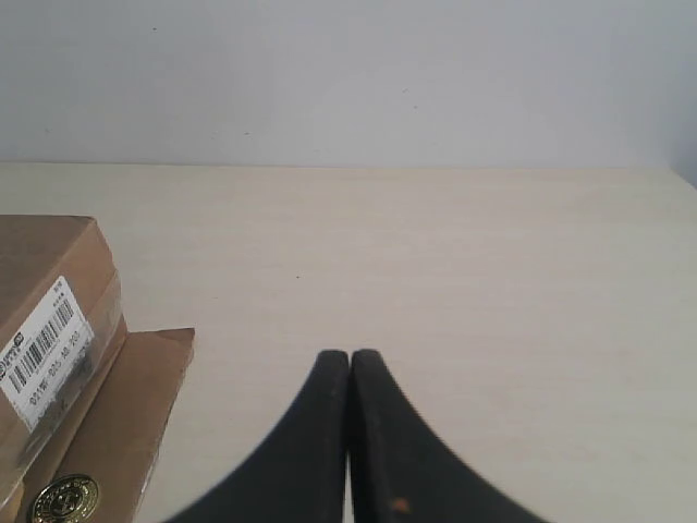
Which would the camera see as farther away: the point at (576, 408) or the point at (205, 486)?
the point at (576, 408)
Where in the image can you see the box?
(49, 316)
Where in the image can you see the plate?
not found
